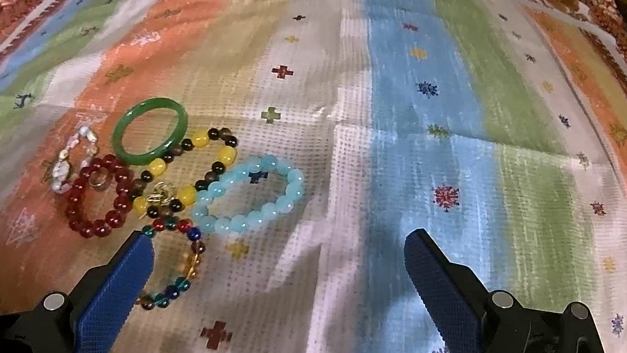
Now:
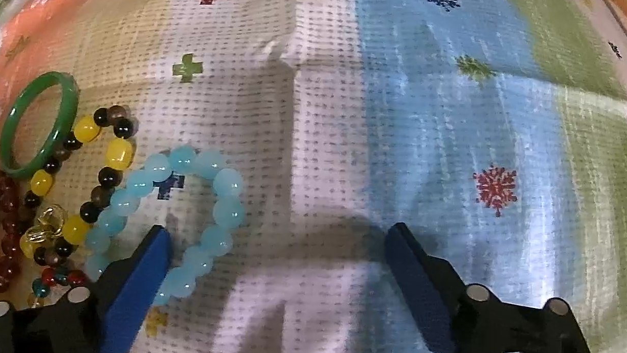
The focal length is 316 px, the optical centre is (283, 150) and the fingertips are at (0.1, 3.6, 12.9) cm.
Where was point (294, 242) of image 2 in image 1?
[329, 211]
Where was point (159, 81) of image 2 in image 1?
[251, 119]
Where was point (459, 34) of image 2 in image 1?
[433, 111]
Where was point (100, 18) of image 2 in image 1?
[203, 70]
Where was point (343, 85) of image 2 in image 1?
[360, 135]
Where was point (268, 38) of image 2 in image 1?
[320, 105]
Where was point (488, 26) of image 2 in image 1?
[454, 107]
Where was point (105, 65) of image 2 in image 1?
[211, 103]
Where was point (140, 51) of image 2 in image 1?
[238, 99]
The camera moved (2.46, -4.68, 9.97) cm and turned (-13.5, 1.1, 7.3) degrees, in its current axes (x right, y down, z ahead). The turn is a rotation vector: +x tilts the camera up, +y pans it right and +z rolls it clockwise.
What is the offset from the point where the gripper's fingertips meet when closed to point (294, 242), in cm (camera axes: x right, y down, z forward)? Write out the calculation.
Match in image 1: (329, 211)
Lens distortion: small
With the camera's turn undone = (329, 211) rotated by (13.5, -1.1, -7.3) degrees = (325, 130)
Parallax in y = 130 - 242 = -112 px
Pixels from centre = 130 - 150 = -20 px
Depth = (focal length * move down - pixels from centre * move ahead) / parallax = (316 * (-4.68) - (-20) * 9.97) / (-112) = (-1478.88 - (-199.4)) / (-112) = -1279.48 / (-112) = 11.4 cm
Right of the camera = (x - centre x) * depth / focal length = (294 - 283) * 11.4 / 316 = 0.4 cm
Down from the camera = (y - centre y) * depth / focal length = (242 - 150) * 11.4 / 316 = 3.3 cm
From the fingertips = (right, down, depth) - fingertips = (0.4, 3.3, 11.4) - (0.1, 3.6, 12.9) = (0.3, -0.3, -1.5) cm
Between the fingers? yes
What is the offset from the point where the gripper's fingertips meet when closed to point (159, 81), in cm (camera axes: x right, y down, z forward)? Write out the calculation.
Match in image 1: (251, 119)
Lens distortion: too large to triangulate
Depth by eye ≈ 14.8 cm
Right of the camera ≈ -6.3 cm
Down from the camera ≈ -3.5 cm
From the fingertips = (right, down, depth) - fingertips = (-6.3, -3.5, 14.8) - (0.1, 3.6, 12.9) = (-6.4, -7.1, 1.9) cm
Between the fingers? no
